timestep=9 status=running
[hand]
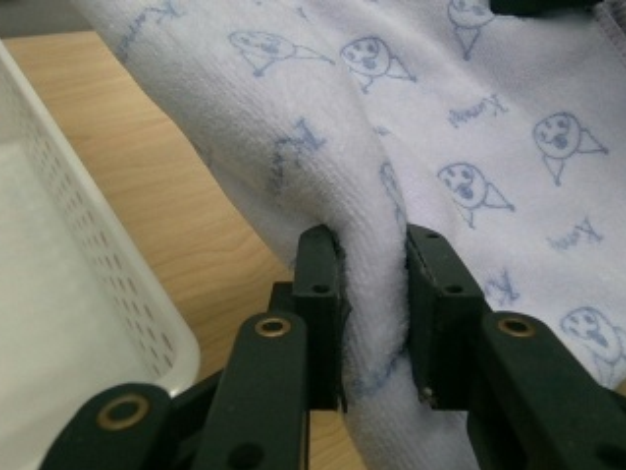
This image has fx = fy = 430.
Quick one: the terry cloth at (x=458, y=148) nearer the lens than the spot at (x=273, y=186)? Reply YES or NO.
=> NO
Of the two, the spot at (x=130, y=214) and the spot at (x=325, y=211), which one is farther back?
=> the spot at (x=130, y=214)
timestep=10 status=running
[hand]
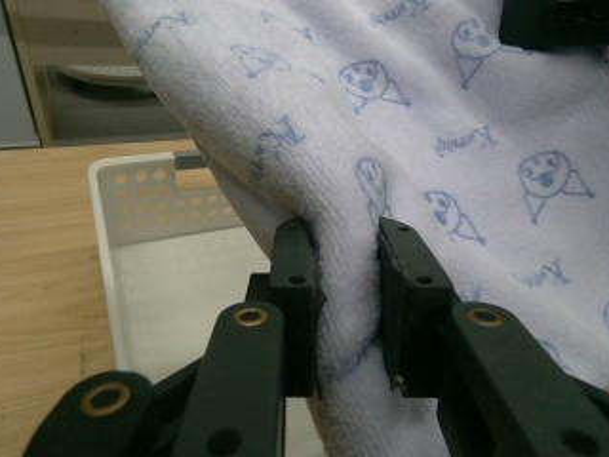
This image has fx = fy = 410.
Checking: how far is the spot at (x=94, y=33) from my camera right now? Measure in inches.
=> 47 in
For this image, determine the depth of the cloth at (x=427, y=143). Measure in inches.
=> 6 in
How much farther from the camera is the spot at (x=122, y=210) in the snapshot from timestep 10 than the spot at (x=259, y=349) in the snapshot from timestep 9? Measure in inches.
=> 11 in
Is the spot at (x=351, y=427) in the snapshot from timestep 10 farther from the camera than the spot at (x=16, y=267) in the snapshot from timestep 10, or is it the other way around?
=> the spot at (x=16, y=267) in the snapshot from timestep 10
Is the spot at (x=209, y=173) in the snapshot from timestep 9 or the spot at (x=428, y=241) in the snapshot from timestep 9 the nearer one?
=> the spot at (x=428, y=241) in the snapshot from timestep 9
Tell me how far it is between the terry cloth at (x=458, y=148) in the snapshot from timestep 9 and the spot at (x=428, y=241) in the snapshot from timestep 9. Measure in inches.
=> 3 in
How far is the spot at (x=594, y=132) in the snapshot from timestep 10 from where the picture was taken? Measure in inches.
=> 7 in
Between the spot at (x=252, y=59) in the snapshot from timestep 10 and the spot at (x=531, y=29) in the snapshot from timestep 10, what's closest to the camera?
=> the spot at (x=252, y=59) in the snapshot from timestep 10
